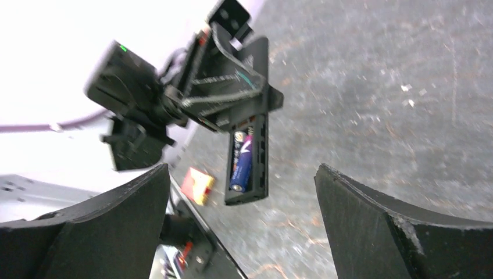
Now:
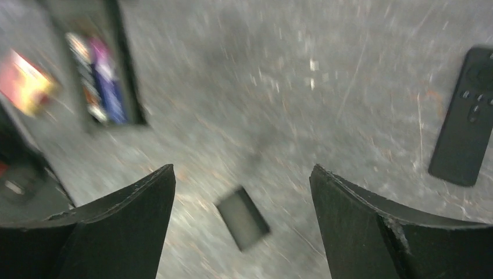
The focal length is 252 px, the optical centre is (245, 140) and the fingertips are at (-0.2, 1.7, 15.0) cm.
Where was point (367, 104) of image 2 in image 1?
[484, 95]
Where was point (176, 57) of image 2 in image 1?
[288, 130]
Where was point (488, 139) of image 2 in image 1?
out of view
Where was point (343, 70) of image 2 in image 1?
[439, 78]
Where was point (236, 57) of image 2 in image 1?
[334, 111]
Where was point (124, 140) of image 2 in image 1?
[264, 205]
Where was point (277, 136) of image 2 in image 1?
[394, 159]
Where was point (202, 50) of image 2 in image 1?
[305, 118]
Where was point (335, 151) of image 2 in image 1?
[468, 153]
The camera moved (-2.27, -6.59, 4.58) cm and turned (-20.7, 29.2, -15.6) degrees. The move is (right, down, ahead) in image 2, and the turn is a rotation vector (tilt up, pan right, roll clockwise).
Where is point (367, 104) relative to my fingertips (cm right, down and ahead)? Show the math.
In image 1: (484, 95)
Lens distortion: small
Corrected for the turn = (484, 95) rotated by (20.7, -29.2, 15.6) degrees = (332, 58)
Shift in y = 58 - 104 = -46 px
Pixels from centre = 58 - 140 = -82 px
Depth = (focal length × move down - pixels from centre × move ahead) / shift = (252 × (-6.59) - (-82) × 4.58) / (-46) = (-1660.68 - (-375.56)) / (-46) = -1285.12 / (-46) = 27.9 cm
Right of the camera = (x - centre x) × depth / focal length = (367 - 245) × 27.9 / 252 = 13.5 cm
Down from the camera = (y - centre y) × depth / focal length = (104 - 140) × 27.9 / 252 = -4.0 cm
From the fingertips = (right, down, depth) - fingertips = (13.5, -4.0, 27.9) - (-0.2, 1.7, 15.0) = (13.7, -5.7, 12.9) cm
Would the fingertips close on that exact spot? no
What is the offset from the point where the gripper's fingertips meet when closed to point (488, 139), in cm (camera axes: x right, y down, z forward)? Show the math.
In image 1: out of view, so can't triangulate
Depth ≈ 24.3 cm
Right of the camera ≈ 23.7 cm
Down from the camera ≈ -0.1 cm
From the fingertips = (right, down, depth) - fingertips = (23.7, -0.1, 24.3) - (-0.2, 1.7, 15.0) = (23.9, -1.8, 9.3) cm
Would the fingertips close on that exact spot? no
